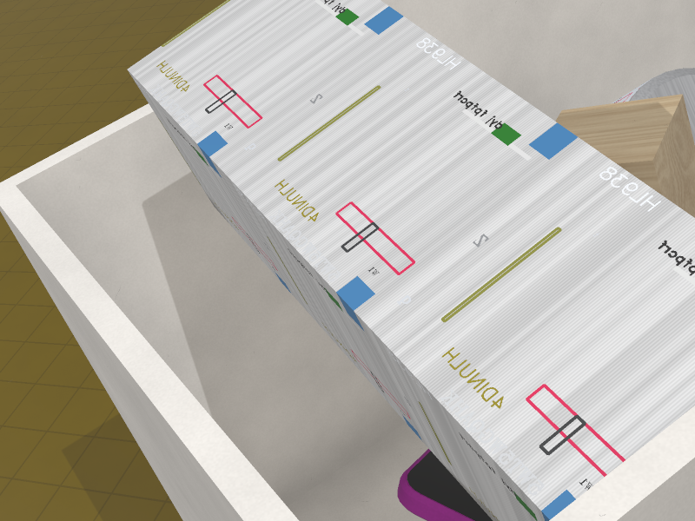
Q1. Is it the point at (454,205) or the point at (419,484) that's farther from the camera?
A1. The point at (419,484).

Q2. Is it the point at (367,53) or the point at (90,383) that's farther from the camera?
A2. The point at (90,383).

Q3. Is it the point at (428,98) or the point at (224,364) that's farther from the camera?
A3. The point at (224,364).

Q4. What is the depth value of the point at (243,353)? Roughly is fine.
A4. About 44 cm.

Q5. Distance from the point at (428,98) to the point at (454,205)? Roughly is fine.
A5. About 4 cm.

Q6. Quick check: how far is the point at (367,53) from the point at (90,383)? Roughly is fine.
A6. About 39 cm.

